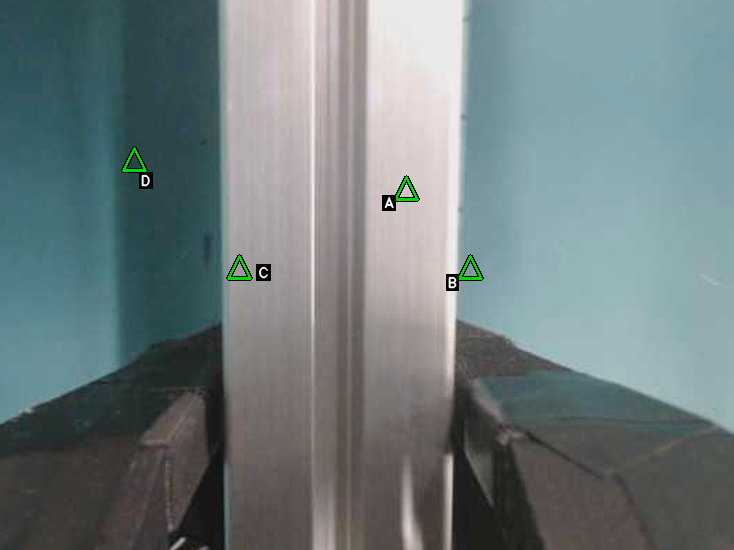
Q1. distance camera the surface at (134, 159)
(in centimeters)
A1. 17

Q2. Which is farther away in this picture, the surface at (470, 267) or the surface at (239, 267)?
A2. surface at (470, 267)

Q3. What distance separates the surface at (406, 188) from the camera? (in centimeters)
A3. 11

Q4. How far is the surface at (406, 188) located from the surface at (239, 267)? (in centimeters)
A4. 2

